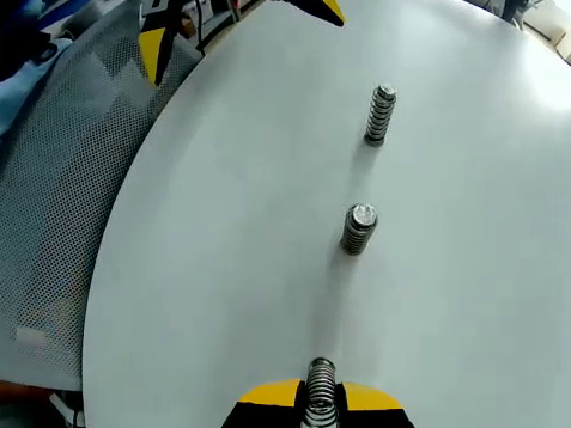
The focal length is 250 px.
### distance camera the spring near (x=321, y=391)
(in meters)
0.090

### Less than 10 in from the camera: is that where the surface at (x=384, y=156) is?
yes

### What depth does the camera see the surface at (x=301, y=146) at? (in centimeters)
19.7

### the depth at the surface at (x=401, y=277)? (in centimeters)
15.0

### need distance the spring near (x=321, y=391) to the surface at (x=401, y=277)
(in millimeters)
93

